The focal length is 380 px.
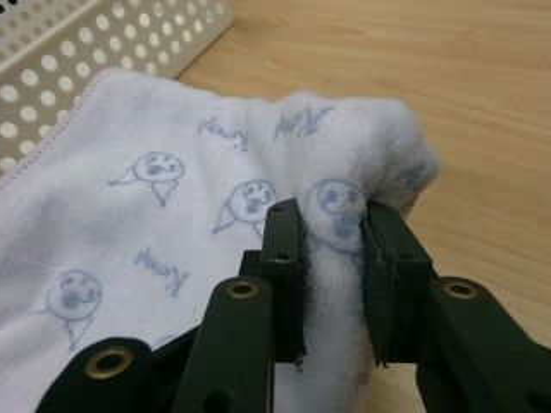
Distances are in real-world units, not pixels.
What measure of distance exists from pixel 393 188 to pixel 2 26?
0.431 meters

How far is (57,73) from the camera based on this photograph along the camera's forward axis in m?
0.237

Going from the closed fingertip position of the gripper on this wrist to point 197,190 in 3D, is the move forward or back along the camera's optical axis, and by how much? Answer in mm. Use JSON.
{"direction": "forward", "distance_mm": 21}

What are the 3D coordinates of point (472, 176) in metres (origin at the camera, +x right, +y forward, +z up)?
(0.103, 0.190, 0.016)

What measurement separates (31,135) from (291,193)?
0.210 metres

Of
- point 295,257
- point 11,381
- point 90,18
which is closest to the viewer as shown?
point 295,257

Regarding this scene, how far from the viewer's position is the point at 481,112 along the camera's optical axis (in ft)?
0.700

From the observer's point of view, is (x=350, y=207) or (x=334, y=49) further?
(x=334, y=49)

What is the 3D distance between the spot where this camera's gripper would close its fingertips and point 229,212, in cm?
3.0

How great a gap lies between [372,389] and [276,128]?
0.351ft

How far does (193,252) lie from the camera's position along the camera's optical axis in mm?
114

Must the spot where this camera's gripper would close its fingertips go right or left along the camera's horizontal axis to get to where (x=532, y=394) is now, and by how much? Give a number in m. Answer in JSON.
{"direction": "right", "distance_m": 0.017}

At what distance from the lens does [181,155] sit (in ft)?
0.491

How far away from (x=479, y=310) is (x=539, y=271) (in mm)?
123

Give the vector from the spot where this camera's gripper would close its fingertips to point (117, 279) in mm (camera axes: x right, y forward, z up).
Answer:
(-64, 8, -17)

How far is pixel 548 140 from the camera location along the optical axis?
0.627ft

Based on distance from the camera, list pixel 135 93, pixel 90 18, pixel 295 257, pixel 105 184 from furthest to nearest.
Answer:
pixel 90 18
pixel 135 93
pixel 105 184
pixel 295 257

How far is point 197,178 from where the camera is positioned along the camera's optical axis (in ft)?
0.453

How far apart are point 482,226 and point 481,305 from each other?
128 millimetres

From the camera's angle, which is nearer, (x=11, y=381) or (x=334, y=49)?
(x=11, y=381)

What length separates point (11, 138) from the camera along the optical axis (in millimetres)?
229

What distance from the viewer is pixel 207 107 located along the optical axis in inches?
6.46

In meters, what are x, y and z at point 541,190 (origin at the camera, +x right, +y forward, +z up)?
(0.131, 0.176, 0.008)

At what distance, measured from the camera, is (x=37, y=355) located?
0.372 feet

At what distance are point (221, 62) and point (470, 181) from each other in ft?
0.722

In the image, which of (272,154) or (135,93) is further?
(135,93)

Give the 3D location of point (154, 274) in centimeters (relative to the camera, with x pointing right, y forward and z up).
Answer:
(-3.7, 11.6, -2.1)
